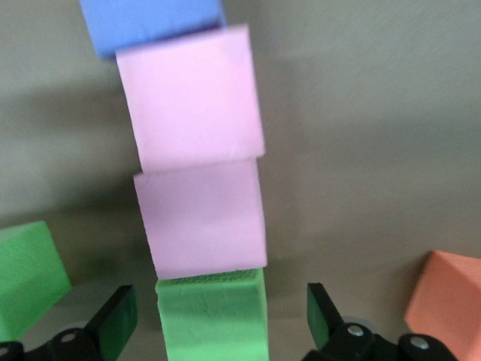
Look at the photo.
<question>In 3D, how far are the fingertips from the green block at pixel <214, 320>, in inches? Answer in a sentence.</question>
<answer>Right now, the green block at pixel <214, 320> is 0.8in from the gripper tips.</answer>
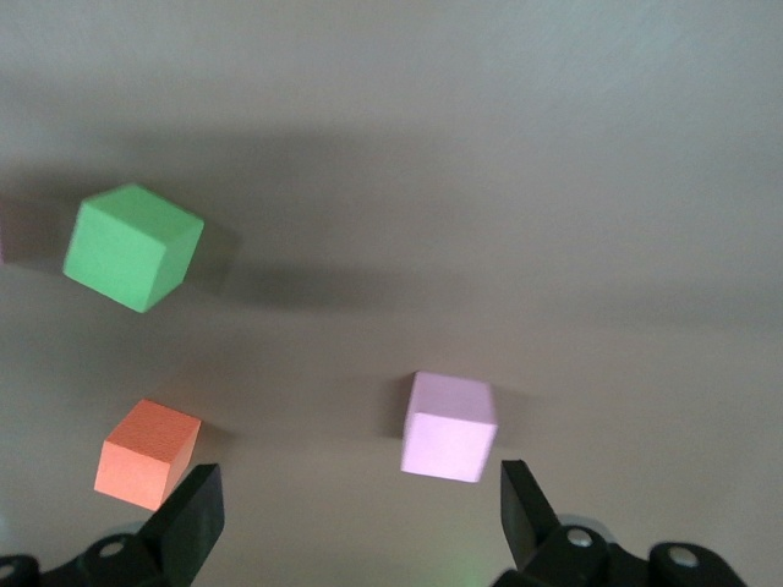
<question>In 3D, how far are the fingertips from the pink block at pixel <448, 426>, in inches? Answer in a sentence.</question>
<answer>Right now, the pink block at pixel <448, 426> is 8.3in from the gripper tips.</answer>
